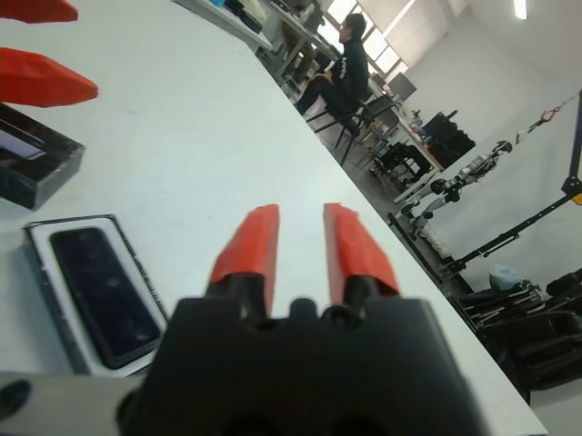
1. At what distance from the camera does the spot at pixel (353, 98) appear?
About 278 cm.
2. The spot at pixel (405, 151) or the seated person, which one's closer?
The seated person.
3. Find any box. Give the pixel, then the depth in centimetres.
(54, 299), 14 cm
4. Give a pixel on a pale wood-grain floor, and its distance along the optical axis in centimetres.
There isn't a pale wood-grain floor in this view.
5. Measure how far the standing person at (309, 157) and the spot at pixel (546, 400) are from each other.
I can't find the standing person in this picture.
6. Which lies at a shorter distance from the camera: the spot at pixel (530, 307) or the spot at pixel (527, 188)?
The spot at pixel (530, 307).
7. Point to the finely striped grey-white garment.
This image doesn't seem to have a finely striped grey-white garment in it.
